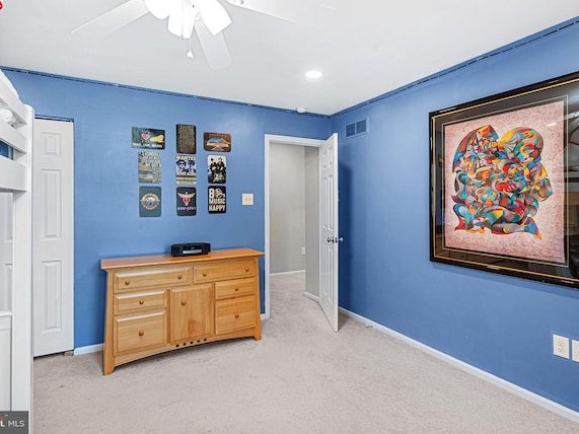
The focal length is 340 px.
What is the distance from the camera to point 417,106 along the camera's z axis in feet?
9.92

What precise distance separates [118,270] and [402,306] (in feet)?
8.09

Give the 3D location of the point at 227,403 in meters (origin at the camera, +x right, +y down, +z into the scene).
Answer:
(-0.40, 1.19, 2.18)

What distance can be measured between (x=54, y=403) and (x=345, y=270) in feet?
9.45

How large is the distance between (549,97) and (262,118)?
249 centimetres

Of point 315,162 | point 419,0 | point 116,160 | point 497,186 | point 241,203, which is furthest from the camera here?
point 315,162

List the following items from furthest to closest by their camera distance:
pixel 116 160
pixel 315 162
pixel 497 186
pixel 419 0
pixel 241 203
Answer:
pixel 315 162 > pixel 241 203 > pixel 116 160 > pixel 497 186 > pixel 419 0

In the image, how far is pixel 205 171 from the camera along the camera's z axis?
341 centimetres

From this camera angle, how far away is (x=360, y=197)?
371cm

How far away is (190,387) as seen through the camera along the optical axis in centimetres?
237

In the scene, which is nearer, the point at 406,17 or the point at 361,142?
the point at 406,17

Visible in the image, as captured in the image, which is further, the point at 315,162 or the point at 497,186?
the point at 315,162

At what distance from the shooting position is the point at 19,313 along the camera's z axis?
142 centimetres

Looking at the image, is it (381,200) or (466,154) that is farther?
(381,200)

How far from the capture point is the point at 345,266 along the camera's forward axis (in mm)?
3994

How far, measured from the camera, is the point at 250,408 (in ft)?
6.98

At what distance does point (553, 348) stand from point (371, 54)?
2240 mm

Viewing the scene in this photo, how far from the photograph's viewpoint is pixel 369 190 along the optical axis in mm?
3578

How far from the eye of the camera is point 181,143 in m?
3.28

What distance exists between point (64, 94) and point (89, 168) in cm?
63

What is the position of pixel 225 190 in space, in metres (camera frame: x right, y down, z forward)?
(-0.66, -0.28, 3.52)

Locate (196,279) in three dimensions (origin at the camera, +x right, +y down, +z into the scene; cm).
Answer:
(-80, 53, 291)

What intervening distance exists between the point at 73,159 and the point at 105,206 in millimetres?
461
